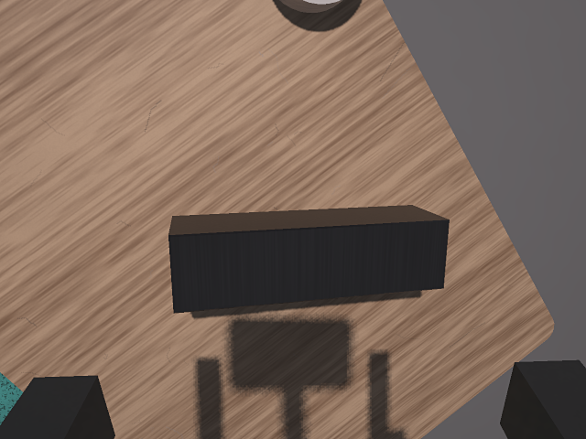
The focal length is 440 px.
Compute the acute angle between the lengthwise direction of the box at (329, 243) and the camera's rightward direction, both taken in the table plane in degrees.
Approx. 0°
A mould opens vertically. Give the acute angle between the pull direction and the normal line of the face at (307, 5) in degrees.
Approx. 89°
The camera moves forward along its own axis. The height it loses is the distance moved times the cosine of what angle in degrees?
Approx. 18°
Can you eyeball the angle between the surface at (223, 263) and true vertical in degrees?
Approx. 90°
